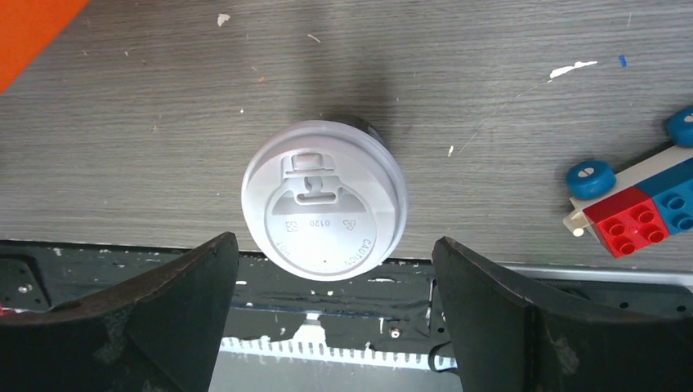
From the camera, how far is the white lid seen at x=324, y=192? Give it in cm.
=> Around 17.3 centimetres
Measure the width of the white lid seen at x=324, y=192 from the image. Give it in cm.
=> Around 8.3 centimetres
